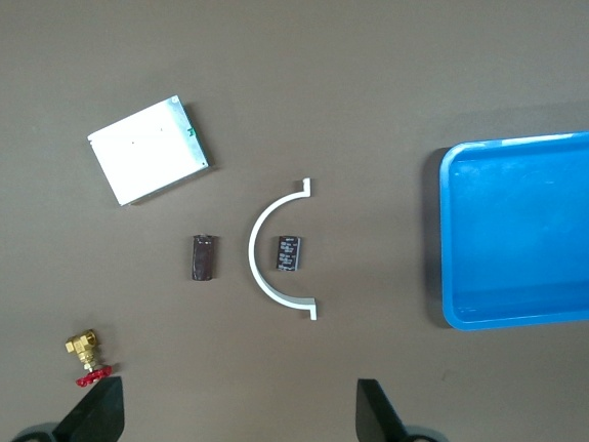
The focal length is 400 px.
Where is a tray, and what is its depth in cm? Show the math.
Pixel: (514, 194)
Endpoints: (513, 139), (518, 325)
Apparent size = √((518 − 513)² + (325 − 139)²) = 186 px
Real size ≈ 25.9 cm
Depth = focal length × real size / apparent size = 400 × 25.9 / 186 = 55.7 cm
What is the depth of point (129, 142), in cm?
51.3
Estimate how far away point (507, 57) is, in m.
0.54
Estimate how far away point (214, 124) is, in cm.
54.9
